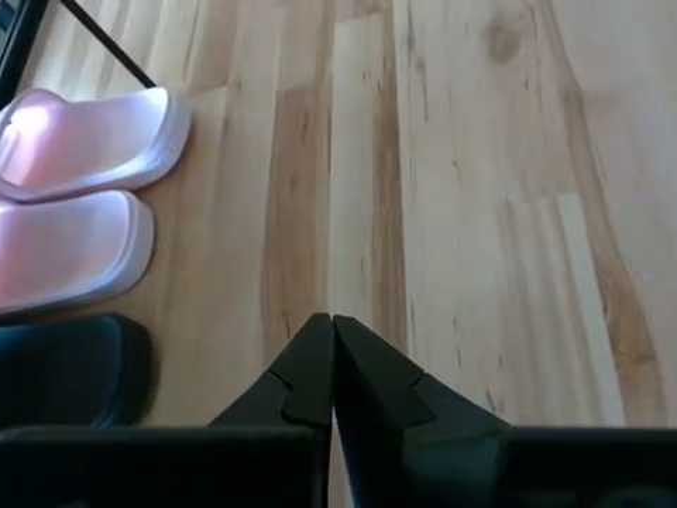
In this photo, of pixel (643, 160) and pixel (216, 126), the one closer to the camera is pixel (643, 160).
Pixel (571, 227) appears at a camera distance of twenty-four centimetres.
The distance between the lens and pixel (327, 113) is thirty-one centimetres.
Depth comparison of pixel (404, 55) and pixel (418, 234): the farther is pixel (404, 55).
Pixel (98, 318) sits twenty-eight centimetres from the camera.
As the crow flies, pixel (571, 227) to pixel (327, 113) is seventeen centimetres.
